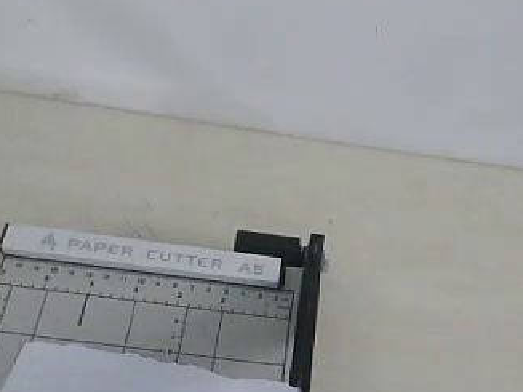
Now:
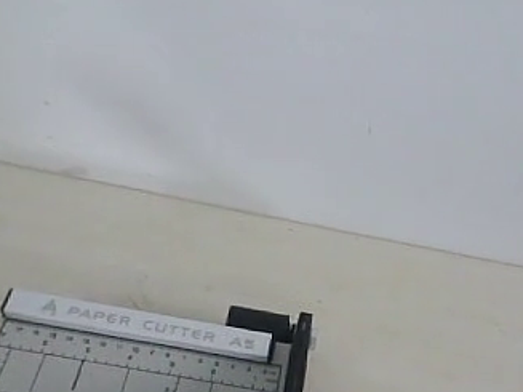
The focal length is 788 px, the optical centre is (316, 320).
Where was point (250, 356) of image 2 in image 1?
[260, 282]
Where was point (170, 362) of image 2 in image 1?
[177, 292]
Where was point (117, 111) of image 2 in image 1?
[104, 25]
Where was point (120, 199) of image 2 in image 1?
[116, 121]
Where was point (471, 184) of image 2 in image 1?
[488, 85]
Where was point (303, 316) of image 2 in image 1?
[314, 237]
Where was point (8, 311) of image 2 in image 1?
[6, 247]
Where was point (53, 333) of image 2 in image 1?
[54, 268]
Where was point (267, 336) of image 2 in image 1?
[277, 261]
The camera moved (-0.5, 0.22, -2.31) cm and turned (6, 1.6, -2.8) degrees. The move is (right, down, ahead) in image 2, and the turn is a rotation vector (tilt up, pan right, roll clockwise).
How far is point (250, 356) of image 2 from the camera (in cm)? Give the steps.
Same point in image 1: (260, 282)
Lens distortion: small
With the camera's turn undone = (260, 282) rotated by (-6, -1.6, 2.8) degrees = (238, 361)
Shift in x = 238 - 250 = -12 px
Pixels from centre = 238 - 316 = -78 px
Depth = (focal length * move right - pixels from centre * move ahead) / shift = (788 * (-0.5) - (-78) * (-2.31)) / (-12) = (-394 - 180.18) / (-12) = -574.18 / (-12) = 47.8 cm
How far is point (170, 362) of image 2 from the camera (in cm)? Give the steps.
Same point in image 1: (177, 292)
Lens distortion: small
With the camera's turn undone = (177, 292) rotated by (-6, -1.6, 2.8) degrees = (154, 367)
Shift in x = 154 - 170 = -16 px
Pixels from centre = 154 - 316 = -162 px
Depth = (focal length * move right - pixels from centre * move ahead) / shift = (788 * (-0.5) - (-162) * (-2.31)) / (-16) = (-394 - 374.22) / (-16) = -768.22 / (-16) = 48.0 cm
